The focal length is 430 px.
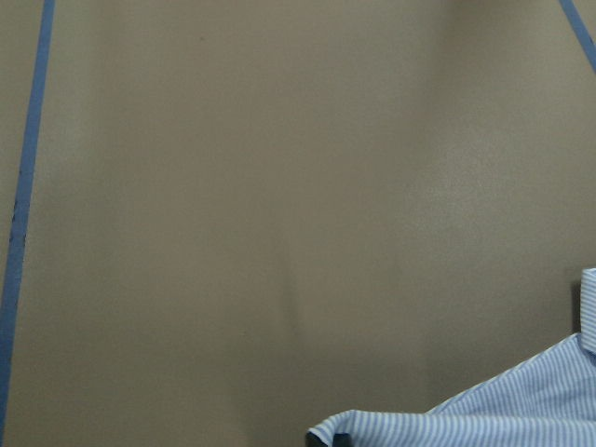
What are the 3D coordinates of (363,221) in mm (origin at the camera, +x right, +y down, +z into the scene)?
(39, -3, 261)

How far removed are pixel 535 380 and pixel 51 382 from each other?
252 mm

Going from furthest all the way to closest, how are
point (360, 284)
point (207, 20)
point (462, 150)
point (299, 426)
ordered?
point (207, 20) > point (462, 150) > point (360, 284) > point (299, 426)

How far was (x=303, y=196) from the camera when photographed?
0.268 meters

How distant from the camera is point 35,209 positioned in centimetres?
26.9

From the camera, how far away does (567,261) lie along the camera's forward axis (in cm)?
24.8

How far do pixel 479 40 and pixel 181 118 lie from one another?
220mm

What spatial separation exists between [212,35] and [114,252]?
0.576 ft

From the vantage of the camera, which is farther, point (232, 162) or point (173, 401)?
point (232, 162)

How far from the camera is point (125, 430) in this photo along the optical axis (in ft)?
0.722

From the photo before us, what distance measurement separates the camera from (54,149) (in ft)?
0.936

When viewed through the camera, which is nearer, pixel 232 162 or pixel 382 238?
pixel 382 238

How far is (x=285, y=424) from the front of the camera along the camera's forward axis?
21.9cm

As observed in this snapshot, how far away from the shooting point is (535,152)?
0.907ft

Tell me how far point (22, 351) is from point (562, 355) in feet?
0.946

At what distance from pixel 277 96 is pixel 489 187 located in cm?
15.1

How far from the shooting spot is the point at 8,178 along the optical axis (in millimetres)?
277

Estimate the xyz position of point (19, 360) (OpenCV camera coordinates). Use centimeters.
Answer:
(-15.2, 7.3, 23.4)

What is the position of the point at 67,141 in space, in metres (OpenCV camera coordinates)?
(-0.154, -0.057, 0.288)

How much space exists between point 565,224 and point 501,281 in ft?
0.183

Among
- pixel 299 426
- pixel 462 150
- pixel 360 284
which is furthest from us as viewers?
pixel 462 150

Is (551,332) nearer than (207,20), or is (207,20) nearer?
(551,332)

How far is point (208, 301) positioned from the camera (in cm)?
24.4
